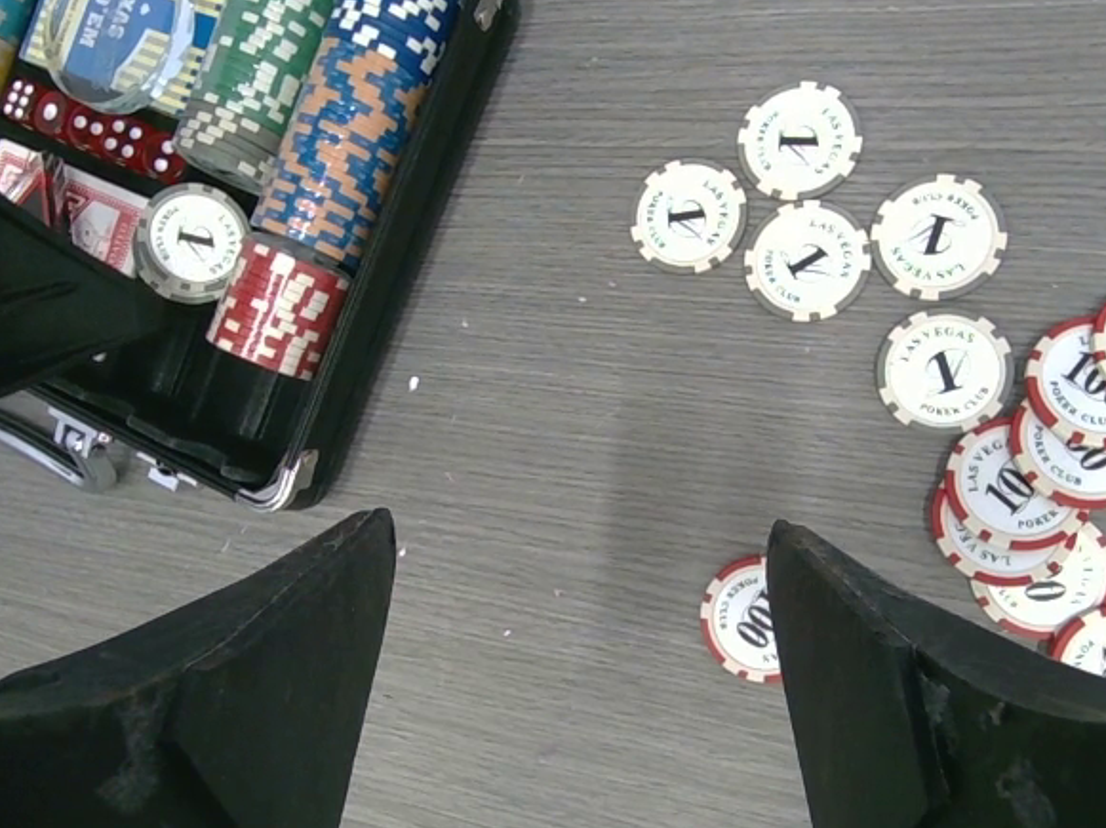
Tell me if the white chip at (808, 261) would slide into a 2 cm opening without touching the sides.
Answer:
No.
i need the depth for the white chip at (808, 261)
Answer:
26.5 cm.
